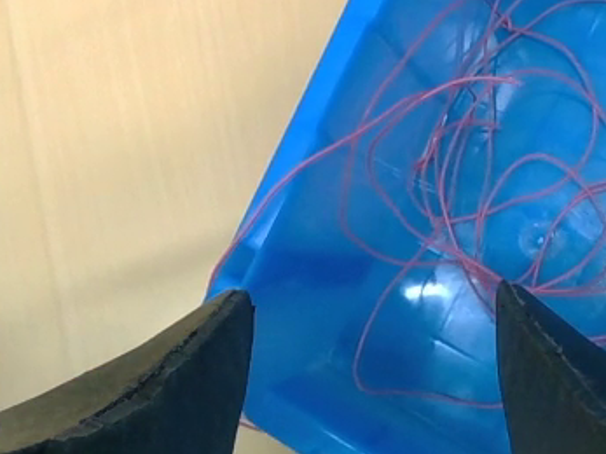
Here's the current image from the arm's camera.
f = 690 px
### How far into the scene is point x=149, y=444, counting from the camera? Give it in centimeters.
9.2

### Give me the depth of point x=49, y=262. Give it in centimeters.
38.5

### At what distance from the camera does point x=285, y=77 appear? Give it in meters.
0.339

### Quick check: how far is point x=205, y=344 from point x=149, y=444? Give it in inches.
1.0

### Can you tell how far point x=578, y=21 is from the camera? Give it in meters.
0.282

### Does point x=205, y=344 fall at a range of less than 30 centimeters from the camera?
Yes.

